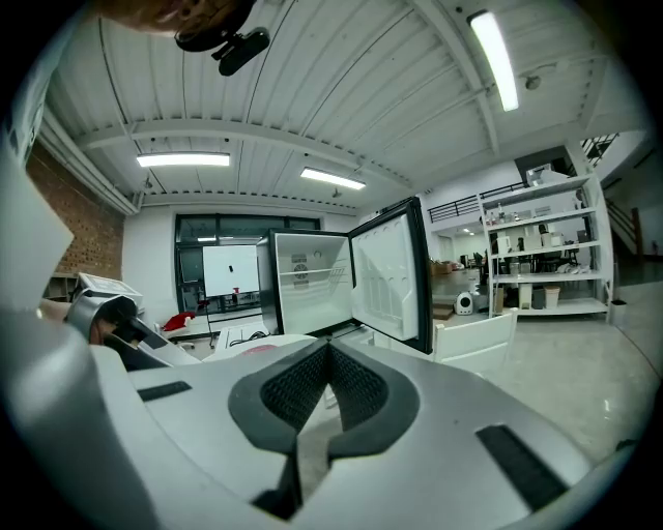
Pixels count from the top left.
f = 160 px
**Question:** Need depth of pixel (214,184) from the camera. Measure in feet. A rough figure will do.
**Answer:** About 8 ft.

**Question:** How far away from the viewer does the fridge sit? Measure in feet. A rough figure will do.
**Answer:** About 3 ft.

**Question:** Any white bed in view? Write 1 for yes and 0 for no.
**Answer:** 0

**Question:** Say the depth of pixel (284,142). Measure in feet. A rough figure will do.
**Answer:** About 5 ft.

